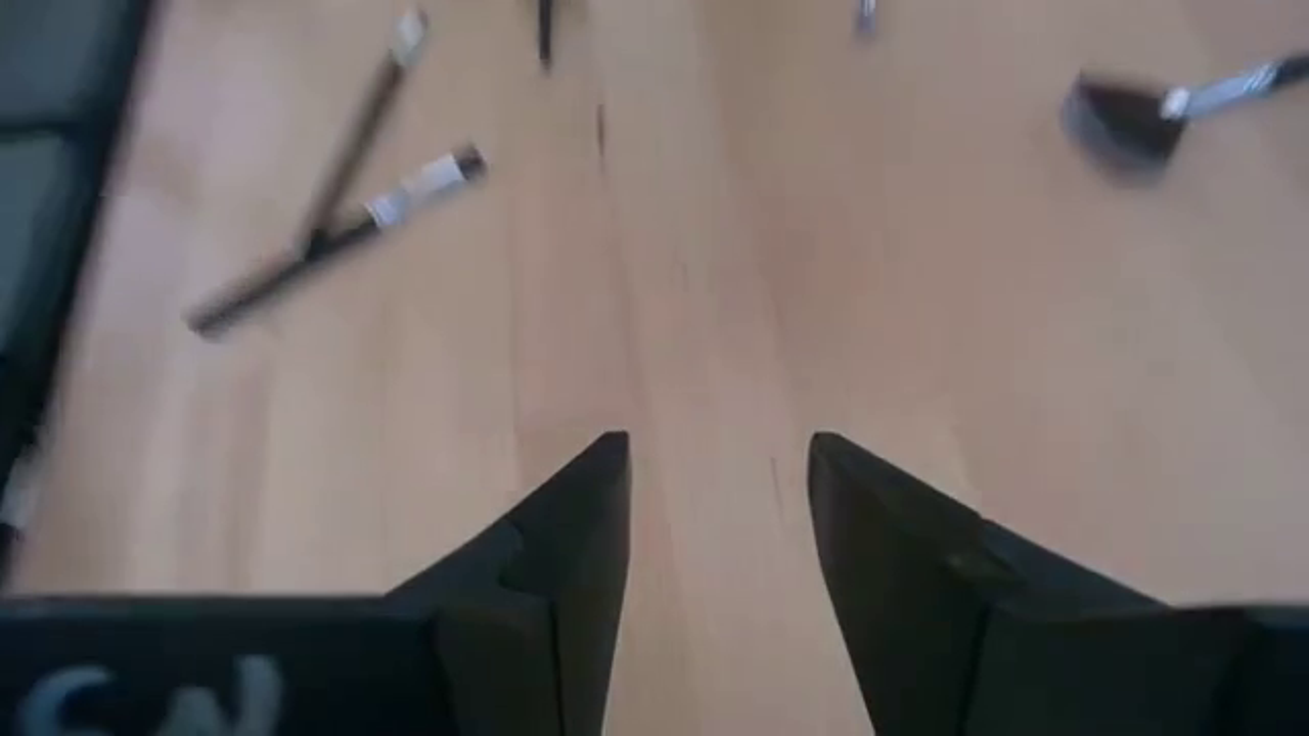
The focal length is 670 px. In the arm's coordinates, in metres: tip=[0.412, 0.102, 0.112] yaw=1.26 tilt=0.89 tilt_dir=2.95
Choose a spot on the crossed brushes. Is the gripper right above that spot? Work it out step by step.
Crossed brushes: pixel (326, 240)
Where the gripper would land: (736, 602)
Gap right in the image ≈ -0.161 m
Gap up in the image ≈ 0.144 m
Image right, in the arm's axes = (cos(yaw), sin(yaw)) = (cos(1.26), sin(1.26)) = (0.306, 0.952)
Image up, in the arm's axes = (-sin(yaw), cos(yaw)) = (-0.952, 0.306)
Move = gap right × image right + gap up × image up = -0.161 × (0.306, 0.952) + 0.144 × (-0.952, 0.306) = (-0.186, -0.109) m
Target = tip + move = (0.412, 0.102) + (-0.186, -0.109) = (0.226, -0.007) m
Length of the move = √((-0.186)² + (-0.109)²) = 0.216 m
Lined up (within 0.02 m)? 0.216 ≥ 0.02, so no
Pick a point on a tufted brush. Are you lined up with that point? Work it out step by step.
Tufted brush: pixel (1146, 113)
Where the gripper would land: (736, 602)
Gap right in the image ≈ 0.167 m
Gap up in the image ≈ 0.174 m
Image right, in the arm's axes = (cos(yaw), sin(yaw)) = (cos(1.26), sin(1.26)) = (0.306, 0.952)
Image up, in the arm's axes = (-sin(yaw), cos(yaw)) = (-0.952, 0.306)
Move = gap right × image right + gap up × image up = 0.167 × (0.306, 0.952) + 0.174 × (-0.952, 0.306) = (-0.115, 0.212) m
Target = tip + move = (0.412, 0.102) + (-0.115, 0.212) = (0.297, 0.314) m
Length of the move = √((-0.115)² + 0.212²) = 0.241 m
Lined up (within 0.02 m)? 0.241 ≥ 0.02, so no
